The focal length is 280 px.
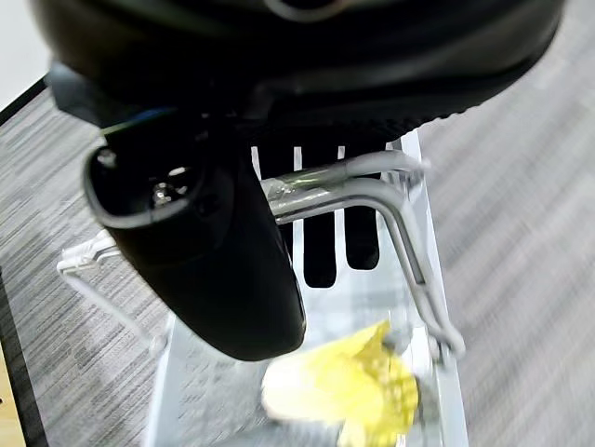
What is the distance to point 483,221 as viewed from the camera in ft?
2.08

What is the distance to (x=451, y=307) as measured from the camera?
1.869ft

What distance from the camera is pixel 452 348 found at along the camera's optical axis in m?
0.13

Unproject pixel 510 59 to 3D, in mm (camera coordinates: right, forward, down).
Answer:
(39, 51, -32)

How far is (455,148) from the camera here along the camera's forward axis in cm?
73.1

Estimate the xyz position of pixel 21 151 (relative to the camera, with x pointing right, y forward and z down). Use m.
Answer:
(-1.135, 1.149, -0.338)

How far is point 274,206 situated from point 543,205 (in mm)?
775

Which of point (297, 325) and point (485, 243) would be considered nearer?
point (297, 325)

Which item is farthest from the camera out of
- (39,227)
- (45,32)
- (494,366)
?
(39,227)

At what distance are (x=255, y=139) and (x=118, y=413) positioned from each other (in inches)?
31.47

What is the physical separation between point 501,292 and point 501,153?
360 millimetres

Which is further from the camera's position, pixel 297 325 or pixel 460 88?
pixel 297 325

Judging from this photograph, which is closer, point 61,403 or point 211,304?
point 211,304

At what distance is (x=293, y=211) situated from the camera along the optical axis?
0.09 m

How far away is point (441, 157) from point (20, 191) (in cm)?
142.6

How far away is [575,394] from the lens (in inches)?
18.57

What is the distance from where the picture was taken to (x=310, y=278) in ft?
0.42

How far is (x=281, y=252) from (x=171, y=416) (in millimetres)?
293

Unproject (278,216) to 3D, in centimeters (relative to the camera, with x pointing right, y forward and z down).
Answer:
(-0.6, 9.3, -0.6)

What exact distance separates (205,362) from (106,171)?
316 mm

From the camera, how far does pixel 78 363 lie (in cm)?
69.5

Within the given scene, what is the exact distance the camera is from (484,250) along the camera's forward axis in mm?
606

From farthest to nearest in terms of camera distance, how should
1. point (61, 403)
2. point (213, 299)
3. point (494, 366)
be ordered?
point (61, 403), point (494, 366), point (213, 299)
